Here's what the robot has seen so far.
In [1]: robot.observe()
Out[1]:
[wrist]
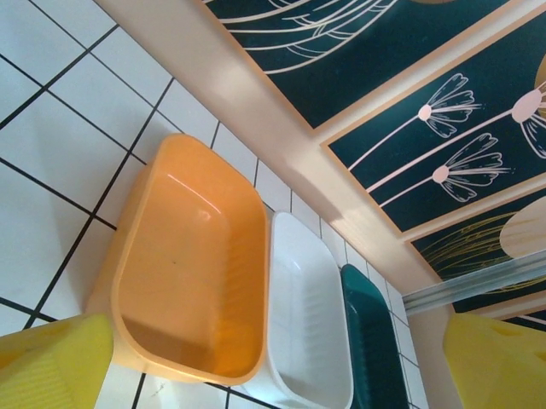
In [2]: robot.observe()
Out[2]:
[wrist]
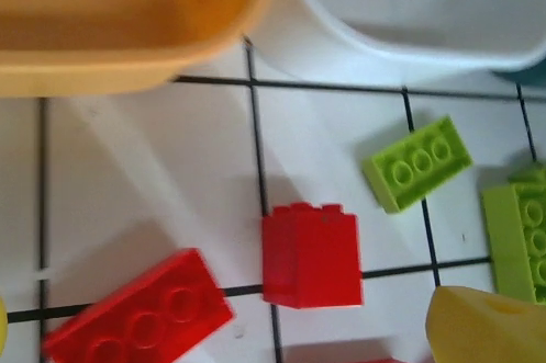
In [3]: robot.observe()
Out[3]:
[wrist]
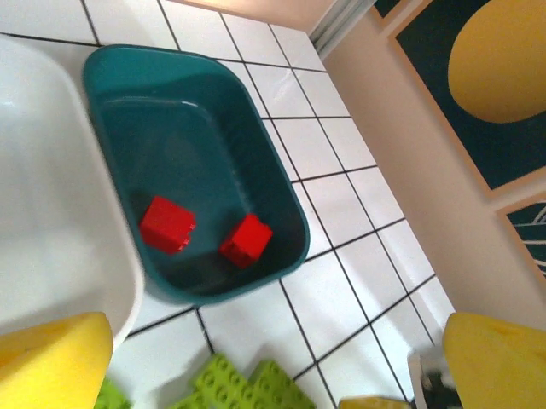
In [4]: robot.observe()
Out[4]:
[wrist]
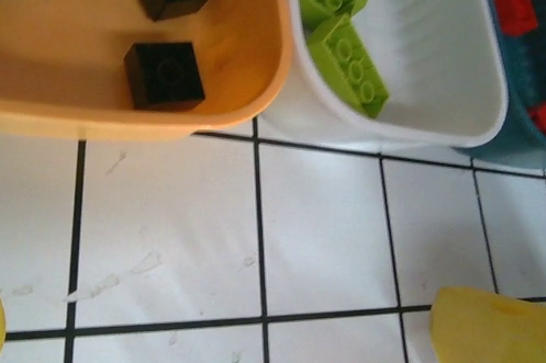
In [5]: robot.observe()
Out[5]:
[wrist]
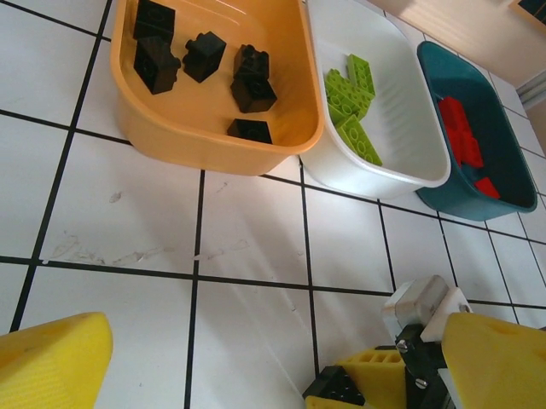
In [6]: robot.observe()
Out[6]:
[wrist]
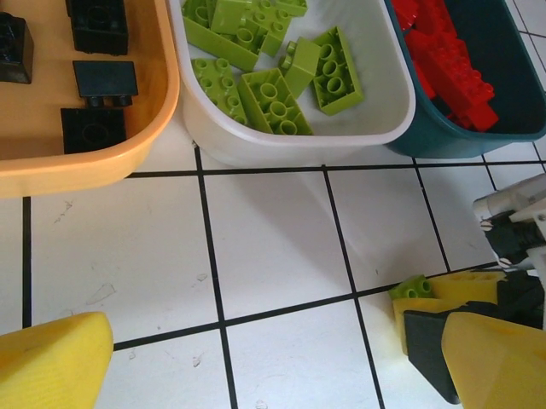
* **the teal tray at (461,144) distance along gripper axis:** 19.3 centimeters
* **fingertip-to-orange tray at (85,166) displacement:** left: 8.2 centimeters, up: 2.3 centimeters, forward: 6.9 centimeters
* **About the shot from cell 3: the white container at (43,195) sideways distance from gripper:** left: 18.7 centimeters
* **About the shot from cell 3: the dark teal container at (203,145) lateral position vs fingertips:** left: 7.9 centimeters
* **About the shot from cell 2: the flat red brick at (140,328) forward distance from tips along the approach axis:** 4.4 centimeters
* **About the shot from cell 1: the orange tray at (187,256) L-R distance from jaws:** left: 9.7 centimeters
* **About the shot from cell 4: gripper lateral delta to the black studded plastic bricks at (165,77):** left: 2.3 centimeters
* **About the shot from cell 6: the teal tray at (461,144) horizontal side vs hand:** right
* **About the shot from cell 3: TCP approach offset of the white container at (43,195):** 17.6 centimeters
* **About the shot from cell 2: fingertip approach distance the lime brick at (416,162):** 14.1 centimeters
